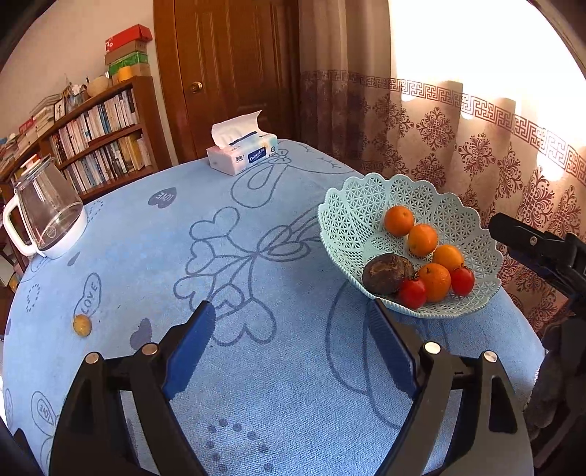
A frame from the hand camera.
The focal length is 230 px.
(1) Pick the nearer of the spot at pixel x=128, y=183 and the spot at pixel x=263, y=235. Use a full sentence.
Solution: Of the two, the spot at pixel x=128, y=183 and the spot at pixel x=263, y=235, the one nearest the camera is the spot at pixel x=263, y=235.
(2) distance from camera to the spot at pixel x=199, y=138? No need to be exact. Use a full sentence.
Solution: From the lens, the spot at pixel x=199, y=138 is about 118 centimetres away.
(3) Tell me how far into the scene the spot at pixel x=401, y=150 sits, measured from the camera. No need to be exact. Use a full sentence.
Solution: The spot at pixel x=401, y=150 has a depth from the camera of 62 centimetres.
